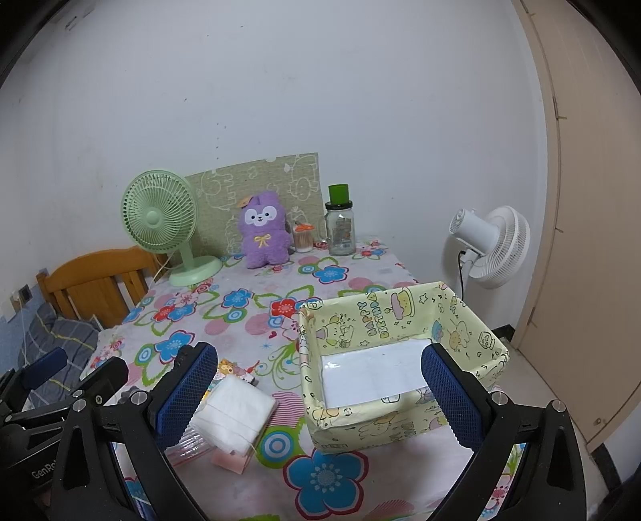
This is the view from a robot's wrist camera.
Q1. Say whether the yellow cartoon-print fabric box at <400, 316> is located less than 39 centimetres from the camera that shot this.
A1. Yes.

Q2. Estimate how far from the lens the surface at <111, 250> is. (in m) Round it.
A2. Roughly 0.68 metres.

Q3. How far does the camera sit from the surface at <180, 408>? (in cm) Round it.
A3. Roughly 7 centimetres.

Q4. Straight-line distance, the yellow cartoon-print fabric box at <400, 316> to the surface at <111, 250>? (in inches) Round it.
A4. Roughly 38 inches.

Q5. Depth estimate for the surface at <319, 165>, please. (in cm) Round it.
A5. Roughly 69 centimetres.

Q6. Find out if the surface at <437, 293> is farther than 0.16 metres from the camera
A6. Yes.

